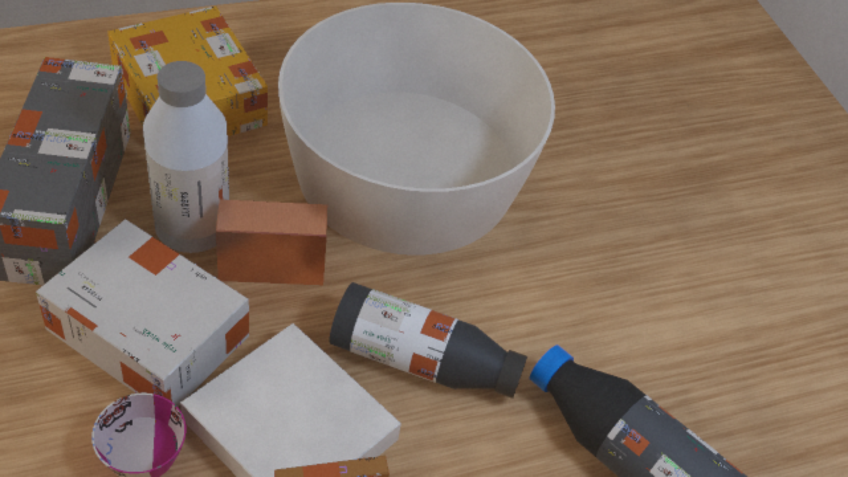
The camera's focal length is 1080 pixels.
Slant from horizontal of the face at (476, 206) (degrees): 81
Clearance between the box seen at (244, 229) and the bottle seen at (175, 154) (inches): 0.2
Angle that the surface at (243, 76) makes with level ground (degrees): 0
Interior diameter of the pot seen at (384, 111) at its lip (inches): 7.8
